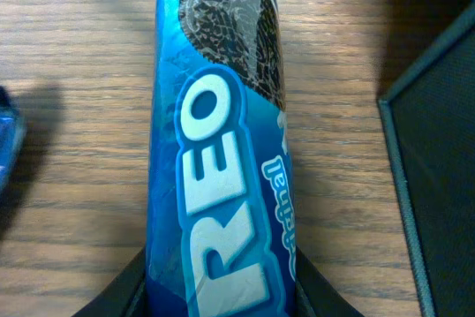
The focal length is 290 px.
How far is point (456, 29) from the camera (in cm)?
8.2
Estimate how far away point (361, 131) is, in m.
0.118
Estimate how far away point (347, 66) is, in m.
0.128
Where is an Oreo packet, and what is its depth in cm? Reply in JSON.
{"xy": [222, 233], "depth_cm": 6.3}
